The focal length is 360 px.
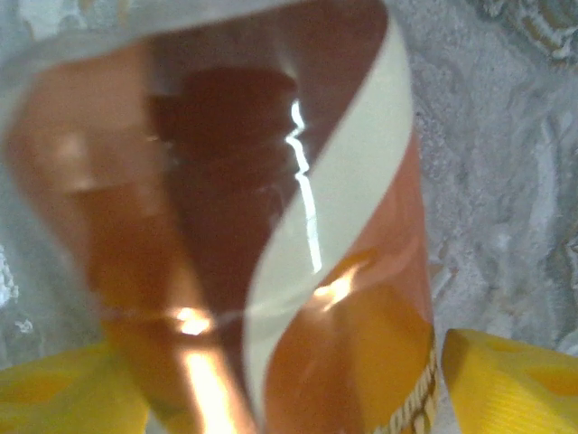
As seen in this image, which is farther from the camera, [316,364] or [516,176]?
[516,176]

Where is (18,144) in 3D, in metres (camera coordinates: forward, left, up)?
(0.076, 0.060, 0.016)

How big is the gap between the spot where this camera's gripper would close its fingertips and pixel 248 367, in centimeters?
2.6

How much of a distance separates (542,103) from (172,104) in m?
0.125

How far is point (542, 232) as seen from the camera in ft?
0.450

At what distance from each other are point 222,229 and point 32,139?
46 millimetres

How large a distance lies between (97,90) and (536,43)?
0.136 meters

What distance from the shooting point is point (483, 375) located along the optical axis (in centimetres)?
7.4

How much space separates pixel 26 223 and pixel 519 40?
0.155m

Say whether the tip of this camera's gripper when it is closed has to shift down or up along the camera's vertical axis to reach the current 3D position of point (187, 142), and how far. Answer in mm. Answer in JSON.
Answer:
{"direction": "up", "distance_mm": 51}

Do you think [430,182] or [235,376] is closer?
[235,376]

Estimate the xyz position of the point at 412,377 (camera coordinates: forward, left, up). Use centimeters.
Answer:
(8.0, -2.7, -3.6)

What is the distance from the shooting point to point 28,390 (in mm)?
69

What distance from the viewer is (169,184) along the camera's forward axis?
0.072 m

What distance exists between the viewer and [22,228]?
0.084m

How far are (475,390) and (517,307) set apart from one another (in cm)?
8.1

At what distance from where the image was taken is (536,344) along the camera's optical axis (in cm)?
14.9

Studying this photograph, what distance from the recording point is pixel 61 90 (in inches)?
3.00

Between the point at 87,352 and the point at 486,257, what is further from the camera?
the point at 486,257

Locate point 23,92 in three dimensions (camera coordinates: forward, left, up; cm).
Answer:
(7.6, 5.8, 2.7)

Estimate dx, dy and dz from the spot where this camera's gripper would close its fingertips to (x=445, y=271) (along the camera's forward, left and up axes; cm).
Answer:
(3.3, -5.3, 1.6)

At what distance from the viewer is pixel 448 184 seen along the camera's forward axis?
0.119 metres

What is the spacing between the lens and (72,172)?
7.5 cm

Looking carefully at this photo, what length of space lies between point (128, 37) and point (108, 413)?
82 mm

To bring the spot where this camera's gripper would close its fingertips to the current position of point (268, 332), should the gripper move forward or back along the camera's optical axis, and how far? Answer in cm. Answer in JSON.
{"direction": "back", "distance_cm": 2.2}
